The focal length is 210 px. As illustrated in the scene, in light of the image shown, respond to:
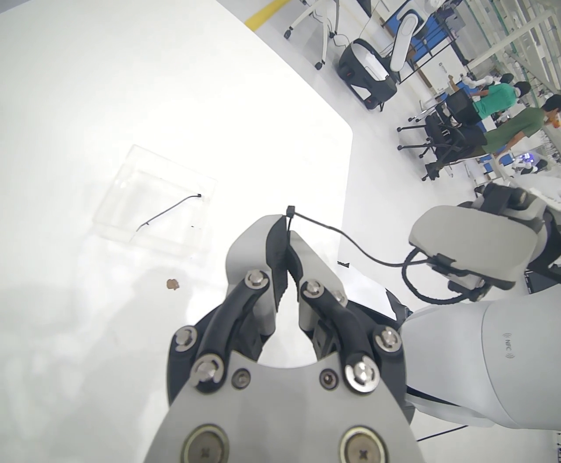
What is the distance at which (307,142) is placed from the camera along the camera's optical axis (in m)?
0.459

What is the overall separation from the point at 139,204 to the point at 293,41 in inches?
95.40

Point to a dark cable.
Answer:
(412, 290)

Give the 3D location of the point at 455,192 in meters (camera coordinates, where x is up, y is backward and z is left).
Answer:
(0.663, -3.431, -2.864)

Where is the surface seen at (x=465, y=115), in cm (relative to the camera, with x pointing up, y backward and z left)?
(153.5, -260.4, -238.5)

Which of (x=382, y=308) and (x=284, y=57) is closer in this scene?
(x=382, y=308)

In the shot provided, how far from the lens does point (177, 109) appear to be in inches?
11.74

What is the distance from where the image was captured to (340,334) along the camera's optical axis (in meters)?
0.070

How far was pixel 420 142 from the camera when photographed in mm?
3074

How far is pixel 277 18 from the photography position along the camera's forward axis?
6.135ft

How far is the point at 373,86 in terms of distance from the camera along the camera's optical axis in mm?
2128

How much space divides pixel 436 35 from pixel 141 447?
5.888 meters

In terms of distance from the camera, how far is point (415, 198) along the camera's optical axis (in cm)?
240.8

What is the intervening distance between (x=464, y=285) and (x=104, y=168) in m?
0.346

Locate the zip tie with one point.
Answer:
(289, 213)

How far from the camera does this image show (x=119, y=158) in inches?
9.31

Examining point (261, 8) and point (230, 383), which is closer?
point (230, 383)

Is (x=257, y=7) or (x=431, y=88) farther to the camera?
(x=431, y=88)

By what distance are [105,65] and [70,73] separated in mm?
45
